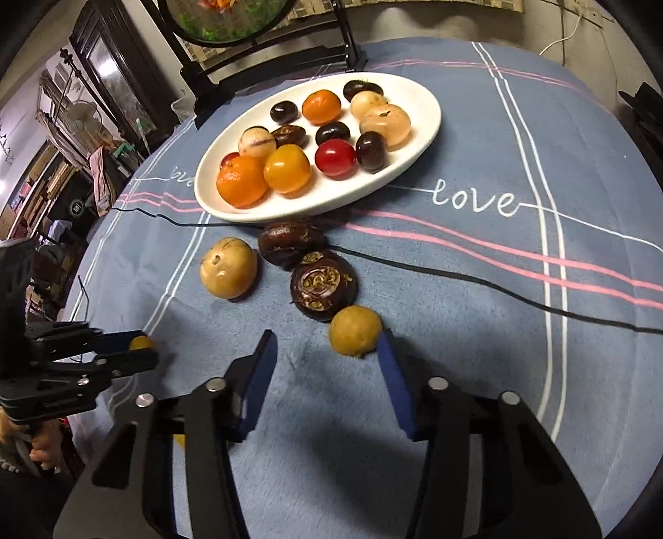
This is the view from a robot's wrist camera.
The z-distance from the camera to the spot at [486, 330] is 115 mm.
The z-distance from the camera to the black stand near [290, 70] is 362 mm.
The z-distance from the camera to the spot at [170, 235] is 257 mm.
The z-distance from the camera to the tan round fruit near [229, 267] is 165 mm.
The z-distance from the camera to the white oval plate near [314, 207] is 154 mm.
